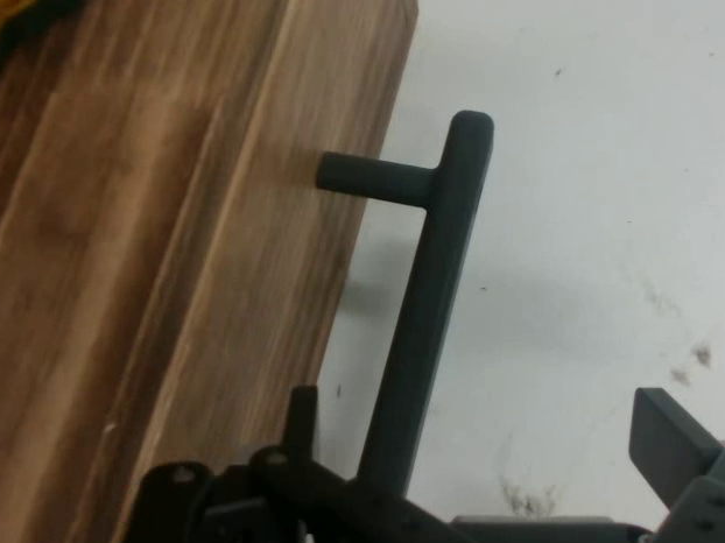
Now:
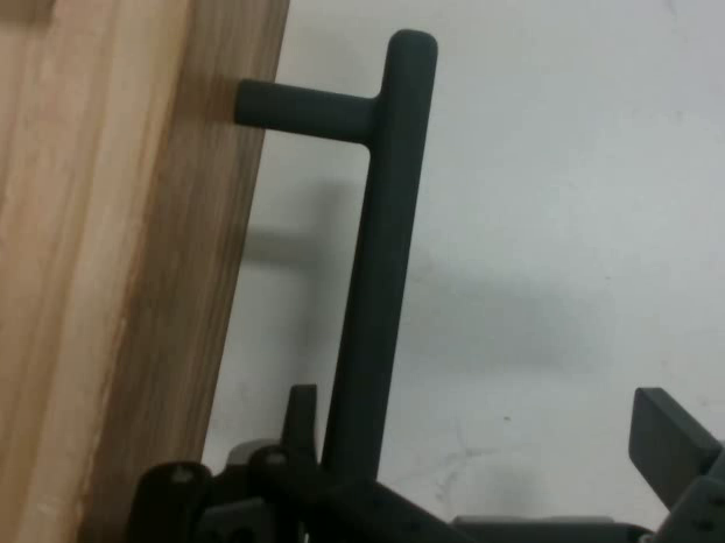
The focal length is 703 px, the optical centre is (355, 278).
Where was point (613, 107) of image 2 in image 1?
out of view
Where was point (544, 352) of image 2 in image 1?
out of view
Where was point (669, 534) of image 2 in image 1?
on the gripper
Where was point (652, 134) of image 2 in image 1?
out of view
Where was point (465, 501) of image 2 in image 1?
out of view
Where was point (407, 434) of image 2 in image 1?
out of view
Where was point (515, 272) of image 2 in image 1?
out of view
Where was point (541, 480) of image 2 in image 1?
out of view
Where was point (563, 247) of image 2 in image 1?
out of view
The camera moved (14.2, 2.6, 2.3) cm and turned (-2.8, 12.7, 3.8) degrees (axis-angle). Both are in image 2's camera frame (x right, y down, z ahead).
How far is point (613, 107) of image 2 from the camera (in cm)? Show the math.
Same point in image 1: out of view, so can't triangulate
Depth ≈ 28.6 cm
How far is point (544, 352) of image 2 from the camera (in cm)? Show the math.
Same point in image 1: out of view, so can't triangulate
Depth ≈ 26.6 cm
